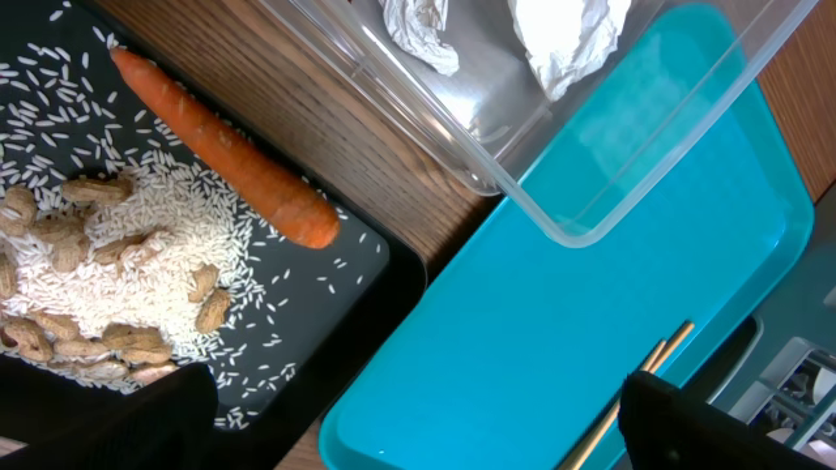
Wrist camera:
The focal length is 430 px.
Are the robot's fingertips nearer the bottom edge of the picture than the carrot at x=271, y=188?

yes

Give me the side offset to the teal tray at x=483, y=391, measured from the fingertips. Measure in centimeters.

5.2 to the right

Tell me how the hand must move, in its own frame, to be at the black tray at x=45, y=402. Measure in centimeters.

20.0 to the left; 10.7 down; 9.1 forward

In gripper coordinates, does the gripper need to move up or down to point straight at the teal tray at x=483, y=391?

down

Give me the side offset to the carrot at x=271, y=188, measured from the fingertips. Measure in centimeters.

7.3 to the left

